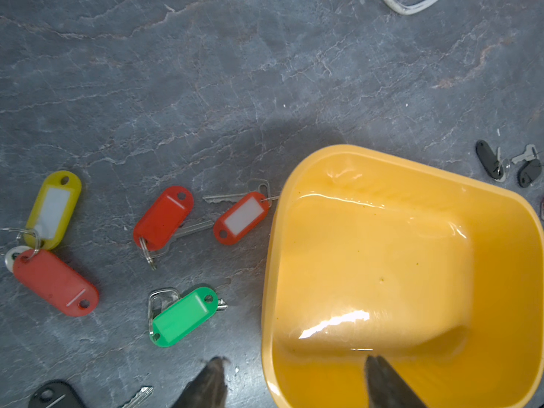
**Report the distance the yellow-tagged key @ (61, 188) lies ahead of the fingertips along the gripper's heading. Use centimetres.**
about 8.8 centimetres

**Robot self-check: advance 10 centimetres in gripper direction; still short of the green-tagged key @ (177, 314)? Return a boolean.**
false

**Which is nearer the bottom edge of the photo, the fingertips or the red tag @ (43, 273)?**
the fingertips

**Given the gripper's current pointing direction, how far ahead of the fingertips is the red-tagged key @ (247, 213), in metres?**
about 0.119 metres

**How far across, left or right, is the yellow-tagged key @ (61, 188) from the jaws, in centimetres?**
14.8 centimetres left

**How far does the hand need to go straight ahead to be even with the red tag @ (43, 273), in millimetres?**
about 59 millimetres

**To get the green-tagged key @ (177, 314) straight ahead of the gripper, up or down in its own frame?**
down

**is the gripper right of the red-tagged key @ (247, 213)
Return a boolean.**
true

